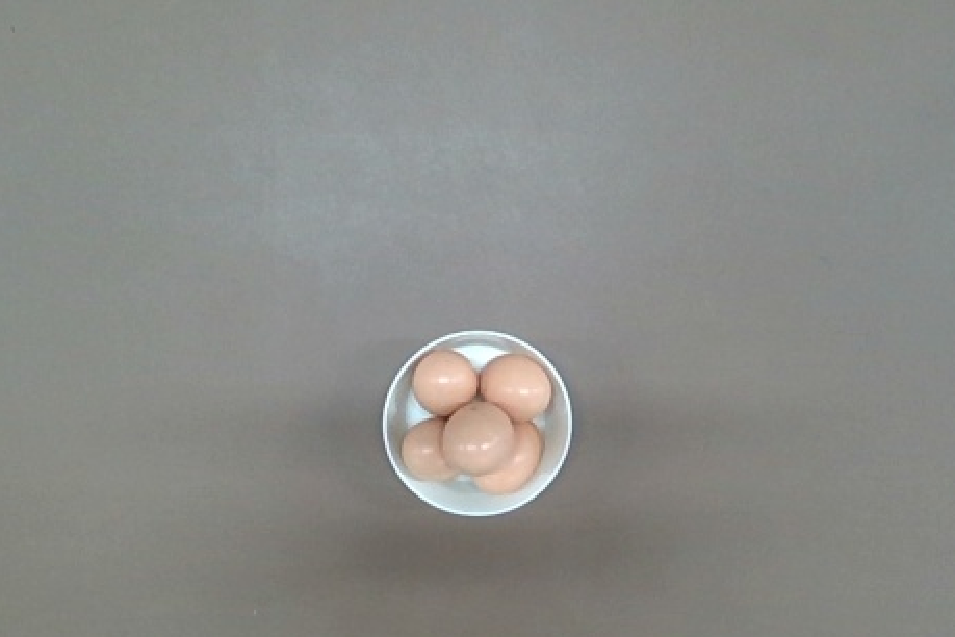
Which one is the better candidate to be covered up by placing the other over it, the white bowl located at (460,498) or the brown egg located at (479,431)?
the brown egg
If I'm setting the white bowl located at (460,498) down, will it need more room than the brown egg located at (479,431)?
yes
